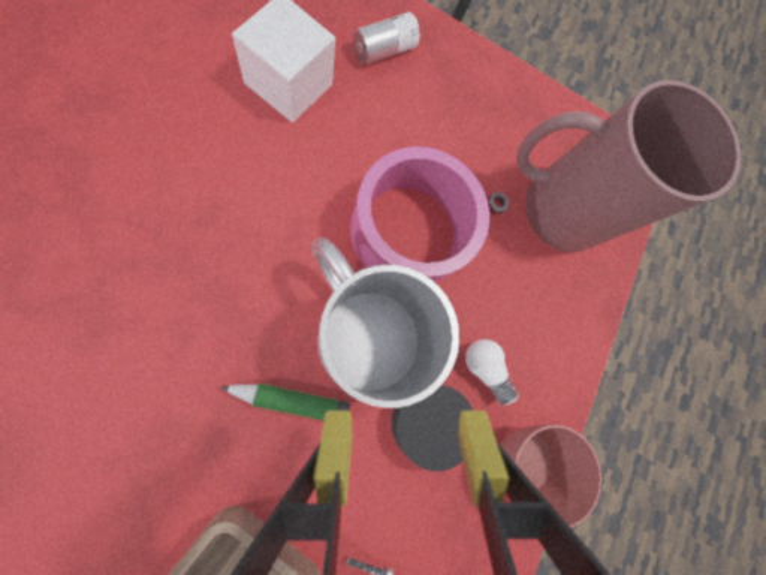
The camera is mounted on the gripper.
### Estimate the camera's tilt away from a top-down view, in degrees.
15

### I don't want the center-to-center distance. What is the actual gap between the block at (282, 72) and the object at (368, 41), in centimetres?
3.3

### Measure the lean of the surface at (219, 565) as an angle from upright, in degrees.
90

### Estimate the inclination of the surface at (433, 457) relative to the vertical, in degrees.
90

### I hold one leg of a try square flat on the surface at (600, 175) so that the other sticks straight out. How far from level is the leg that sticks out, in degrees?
0

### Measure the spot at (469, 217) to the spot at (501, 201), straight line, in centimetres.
5.9

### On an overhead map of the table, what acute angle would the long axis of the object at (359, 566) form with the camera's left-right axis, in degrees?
21

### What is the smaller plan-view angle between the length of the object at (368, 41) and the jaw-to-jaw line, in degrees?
29

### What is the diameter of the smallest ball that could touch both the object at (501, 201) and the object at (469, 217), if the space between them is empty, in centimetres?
2.6

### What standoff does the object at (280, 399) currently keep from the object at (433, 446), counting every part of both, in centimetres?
3.2

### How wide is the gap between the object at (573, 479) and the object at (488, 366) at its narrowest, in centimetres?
1.9

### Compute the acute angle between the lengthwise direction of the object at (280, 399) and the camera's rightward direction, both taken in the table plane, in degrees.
13

